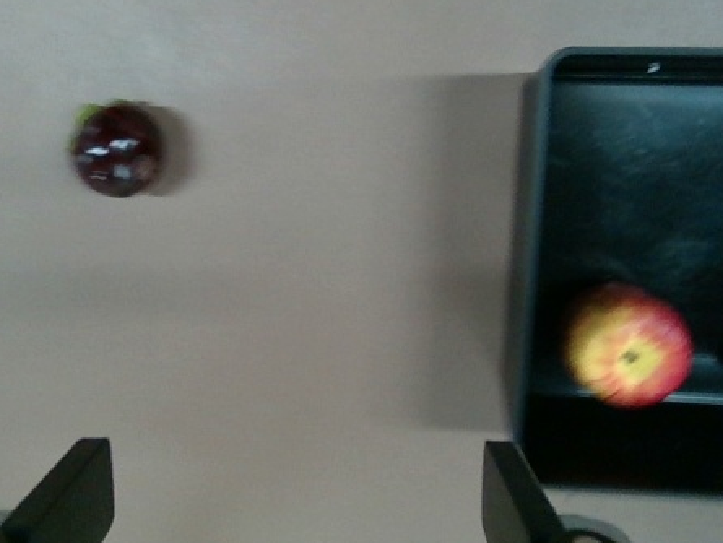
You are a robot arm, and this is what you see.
### Where in the image do you see an apple, and how far from the camera (in cm)? Answer in JSON.
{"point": [627, 350], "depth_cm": 38}

### How far into the scene is pixel (12,262), counting from the camera? [cm] Roughly is fine. Answer in JSON.
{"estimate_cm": 46}

### how far away is pixel (216,417) from the camera in this shot
[cm] Roughly is fine. Answer in JSON.
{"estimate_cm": 49}

